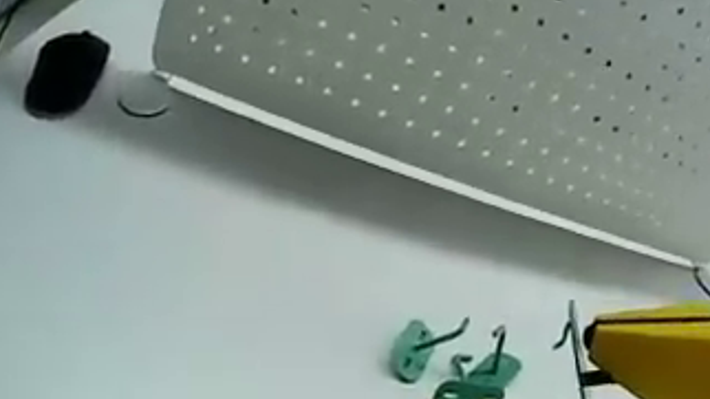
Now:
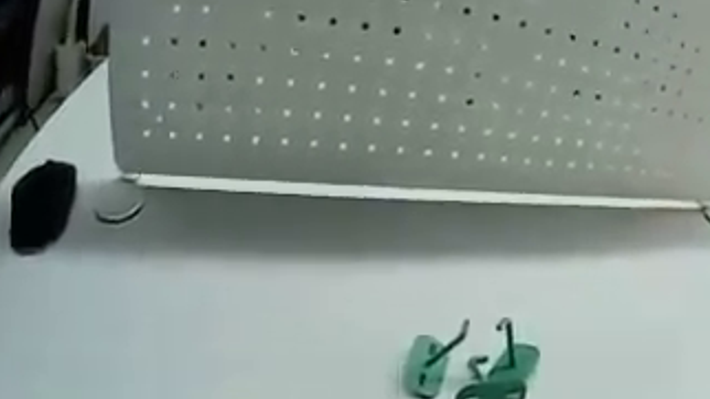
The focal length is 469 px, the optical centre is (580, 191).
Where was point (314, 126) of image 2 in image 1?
[360, 85]
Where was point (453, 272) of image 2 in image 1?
[455, 266]
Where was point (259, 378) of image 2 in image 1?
[246, 316]
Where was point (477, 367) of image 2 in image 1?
[460, 364]
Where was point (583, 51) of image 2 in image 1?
[634, 92]
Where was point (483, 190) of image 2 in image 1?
[501, 195]
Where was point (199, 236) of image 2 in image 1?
[217, 157]
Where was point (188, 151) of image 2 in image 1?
[229, 69]
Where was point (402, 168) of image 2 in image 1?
[432, 152]
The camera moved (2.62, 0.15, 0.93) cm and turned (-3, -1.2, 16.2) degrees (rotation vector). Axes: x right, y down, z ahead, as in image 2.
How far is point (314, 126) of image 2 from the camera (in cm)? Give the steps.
Match in image 1: (360, 85)
Lens distortion: too large to triangulate
Depth by eye ≈ 33.2 cm
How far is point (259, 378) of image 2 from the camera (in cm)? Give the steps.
Match in image 1: (246, 316)
Lens distortion: too large to triangulate
Depth by eye ≈ 20.4 cm
